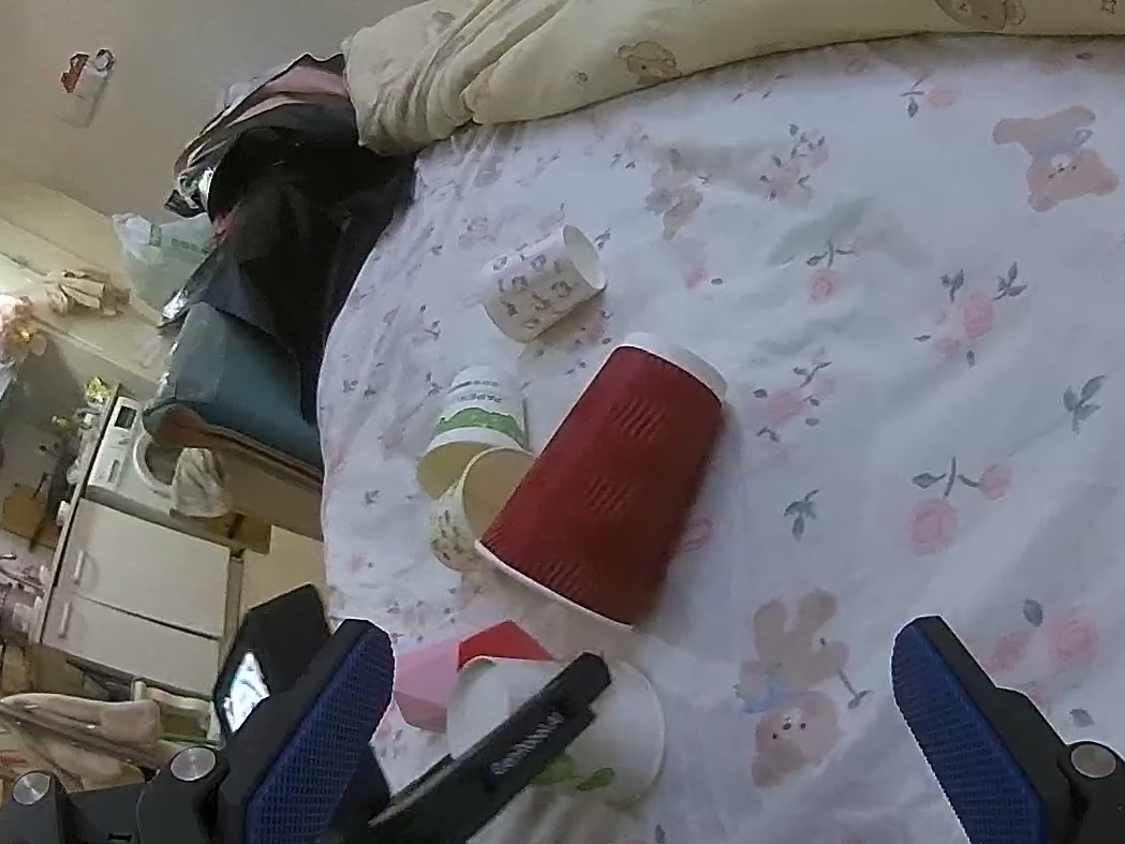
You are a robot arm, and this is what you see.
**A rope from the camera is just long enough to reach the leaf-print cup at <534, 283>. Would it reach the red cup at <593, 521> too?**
yes

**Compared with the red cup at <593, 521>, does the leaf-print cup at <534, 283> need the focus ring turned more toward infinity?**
yes

